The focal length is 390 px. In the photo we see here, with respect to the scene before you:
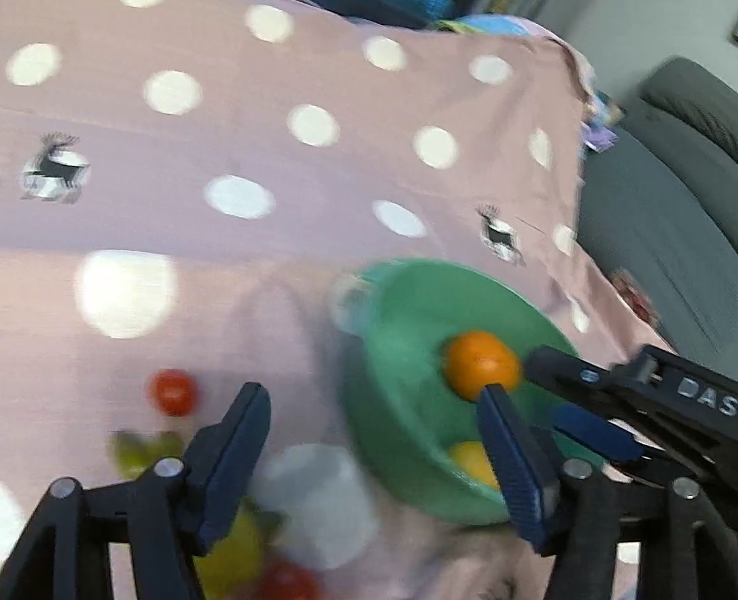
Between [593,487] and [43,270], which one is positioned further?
[43,270]

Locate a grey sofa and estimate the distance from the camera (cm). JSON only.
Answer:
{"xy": [698, 205], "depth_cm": 62.0}

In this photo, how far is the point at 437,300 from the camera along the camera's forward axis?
1.022 ft

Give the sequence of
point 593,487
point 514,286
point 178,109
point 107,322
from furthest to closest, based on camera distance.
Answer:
point 514,286, point 178,109, point 107,322, point 593,487

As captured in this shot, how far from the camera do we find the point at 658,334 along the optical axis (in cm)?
54.8

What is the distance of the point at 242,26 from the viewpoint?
1.394ft

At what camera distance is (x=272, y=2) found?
451mm

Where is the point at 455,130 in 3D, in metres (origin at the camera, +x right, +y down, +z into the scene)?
(0.137, -0.271, 0.578)

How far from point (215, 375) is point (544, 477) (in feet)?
0.66

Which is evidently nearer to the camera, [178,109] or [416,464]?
[416,464]

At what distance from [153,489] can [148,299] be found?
0.641 feet

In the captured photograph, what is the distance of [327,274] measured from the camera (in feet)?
1.02

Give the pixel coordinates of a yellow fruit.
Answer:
(471, 460)

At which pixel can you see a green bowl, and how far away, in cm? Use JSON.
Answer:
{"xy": [410, 313], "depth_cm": 30.6}

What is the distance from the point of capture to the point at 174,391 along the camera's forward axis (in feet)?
0.64

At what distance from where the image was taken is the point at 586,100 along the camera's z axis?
57.6 centimetres

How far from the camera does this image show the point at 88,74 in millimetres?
312

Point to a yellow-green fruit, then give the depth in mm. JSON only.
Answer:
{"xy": [231, 557], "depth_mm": 126}

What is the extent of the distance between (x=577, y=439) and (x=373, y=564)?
124mm

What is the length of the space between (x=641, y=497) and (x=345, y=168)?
48.6 cm

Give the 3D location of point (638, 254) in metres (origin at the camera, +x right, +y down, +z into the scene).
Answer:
(0.503, -0.083, 0.604)
